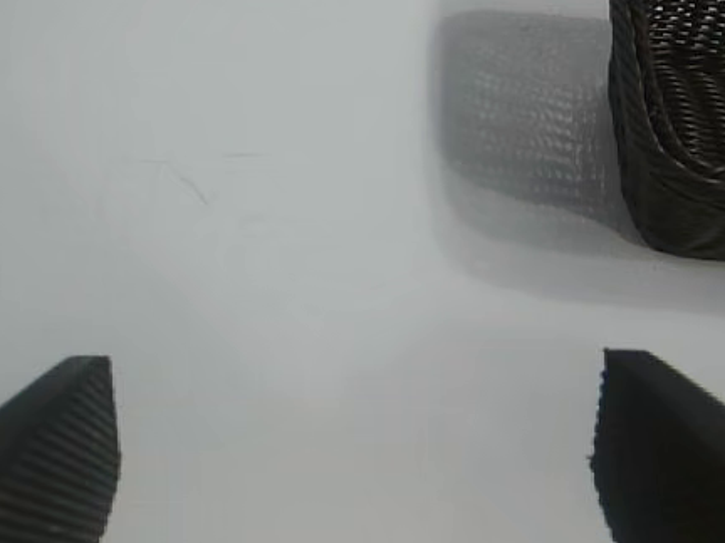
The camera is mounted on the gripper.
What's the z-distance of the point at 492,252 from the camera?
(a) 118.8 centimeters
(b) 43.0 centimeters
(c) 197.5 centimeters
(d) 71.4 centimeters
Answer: (b) 43.0 centimeters
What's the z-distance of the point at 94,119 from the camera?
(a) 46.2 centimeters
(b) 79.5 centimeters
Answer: (a) 46.2 centimeters
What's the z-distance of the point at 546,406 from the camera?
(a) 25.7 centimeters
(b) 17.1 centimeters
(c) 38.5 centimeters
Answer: (c) 38.5 centimeters
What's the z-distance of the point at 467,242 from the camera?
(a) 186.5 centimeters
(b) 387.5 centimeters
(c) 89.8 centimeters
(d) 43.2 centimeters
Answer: (d) 43.2 centimeters
